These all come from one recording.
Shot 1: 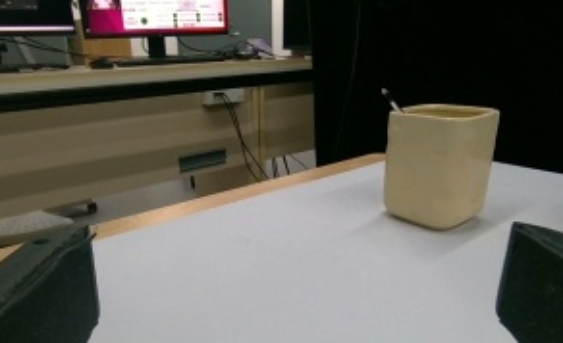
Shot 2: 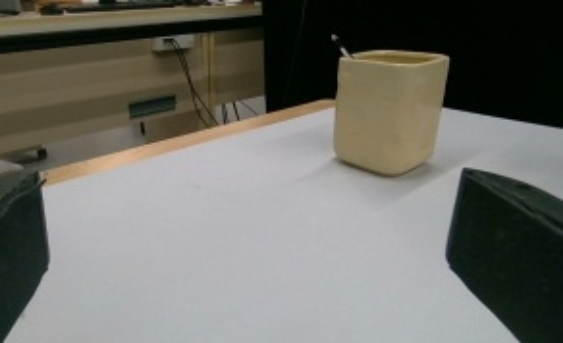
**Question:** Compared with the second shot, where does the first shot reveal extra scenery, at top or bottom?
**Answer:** top

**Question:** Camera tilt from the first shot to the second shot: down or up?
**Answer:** down

